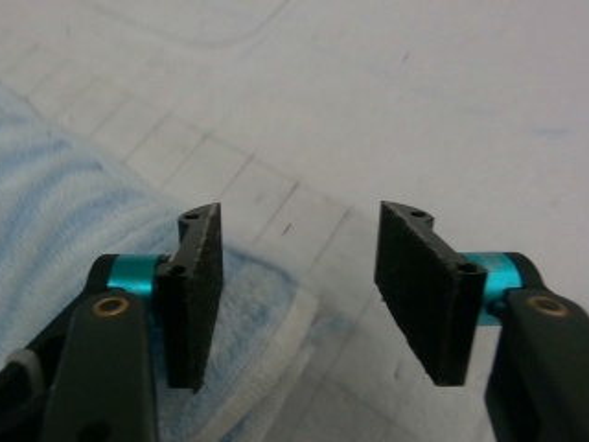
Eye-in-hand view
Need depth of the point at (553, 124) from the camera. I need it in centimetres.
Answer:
Close to 14.8 cm.
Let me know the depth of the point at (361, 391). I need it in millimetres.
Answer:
Depth: 110 mm.
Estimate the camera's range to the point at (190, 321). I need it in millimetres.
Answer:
Maybe 70 mm.
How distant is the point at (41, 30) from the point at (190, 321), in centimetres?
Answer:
Roughly 17.4 cm in a straight line.
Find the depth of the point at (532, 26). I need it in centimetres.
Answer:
Depth: 16.9 cm.
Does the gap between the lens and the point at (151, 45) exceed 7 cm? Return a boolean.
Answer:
True
